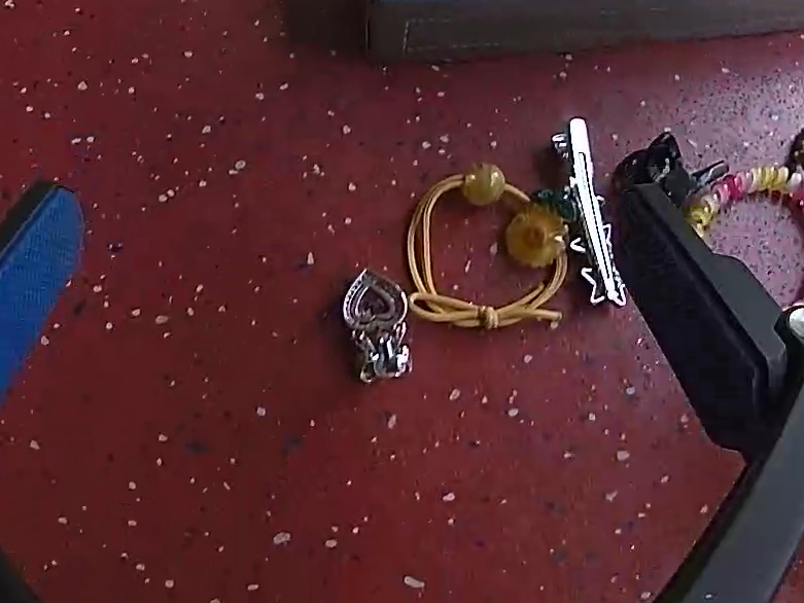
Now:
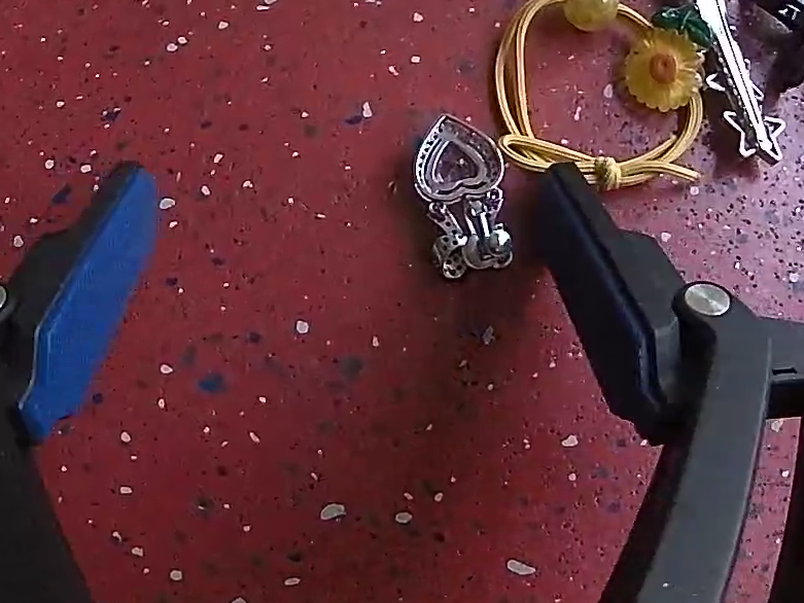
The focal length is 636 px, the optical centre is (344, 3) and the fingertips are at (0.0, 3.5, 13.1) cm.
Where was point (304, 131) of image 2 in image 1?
[263, 272]
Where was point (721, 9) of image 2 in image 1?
[590, 187]
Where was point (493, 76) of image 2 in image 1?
[406, 243]
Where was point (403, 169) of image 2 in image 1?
[334, 305]
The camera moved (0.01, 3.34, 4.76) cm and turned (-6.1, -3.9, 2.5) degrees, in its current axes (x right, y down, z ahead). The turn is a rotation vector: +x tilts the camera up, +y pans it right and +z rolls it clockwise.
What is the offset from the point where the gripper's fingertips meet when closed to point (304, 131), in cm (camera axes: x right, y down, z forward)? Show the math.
Same point in image 1: (263, 272)
Lens distortion: too large to triangulate
Estimated depth ~ 13.9 cm
Right of the camera = (x - centre x) * depth / focal length = (304 - 344) * 13.9 / 636 = -0.9 cm
Down from the camera = (y - centre y) * depth / focal length = (131 - 3) * 13.9 / 636 = 2.8 cm
From the fingertips = (right, down, depth) - fingertips = (-0.9, 2.8, 13.9) - (0.0, 3.5, 13.1) = (-0.9, -0.7, 0.8) cm
Is that point where the fingertips would close? maybe
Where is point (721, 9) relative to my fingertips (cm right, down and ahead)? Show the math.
Same point in image 1: (590, 187)
Lens distortion: too large to triangulate
Estimated depth ~ 13.7 cm
Right of the camera ~ 9.3 cm
Down from the camera ~ 0.1 cm
From the fingertips = (right, down, depth) - fingertips = (9.3, 0.1, 13.7) - (0.0, 3.5, 13.1) = (9.3, -3.4, 0.6) cm
Is that point where the fingertips would close? no
